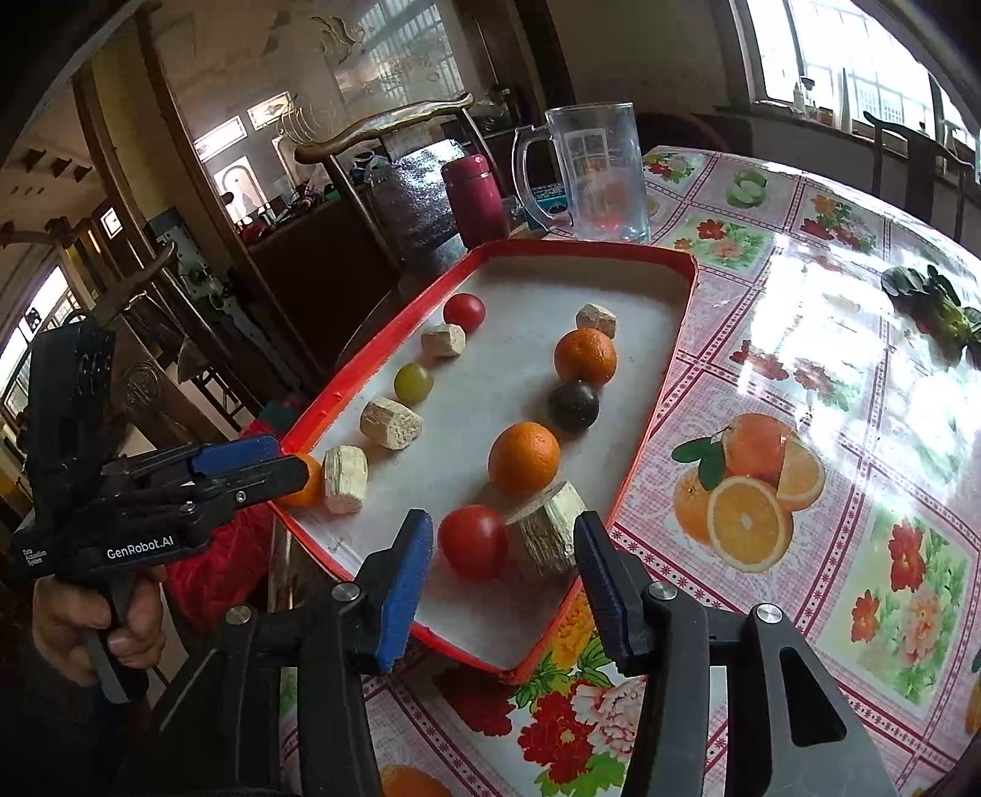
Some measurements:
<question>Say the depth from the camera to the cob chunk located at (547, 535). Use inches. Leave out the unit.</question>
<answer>5</answer>
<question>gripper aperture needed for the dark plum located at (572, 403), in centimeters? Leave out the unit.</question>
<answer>3</answer>
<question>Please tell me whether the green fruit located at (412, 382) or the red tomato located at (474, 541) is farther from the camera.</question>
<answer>green fruit</answer>
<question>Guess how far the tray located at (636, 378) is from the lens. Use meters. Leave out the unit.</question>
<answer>0.22</answer>
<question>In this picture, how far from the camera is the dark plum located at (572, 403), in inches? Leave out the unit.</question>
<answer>8</answer>
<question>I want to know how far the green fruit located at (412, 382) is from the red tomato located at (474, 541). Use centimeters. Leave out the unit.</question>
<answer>13</answer>
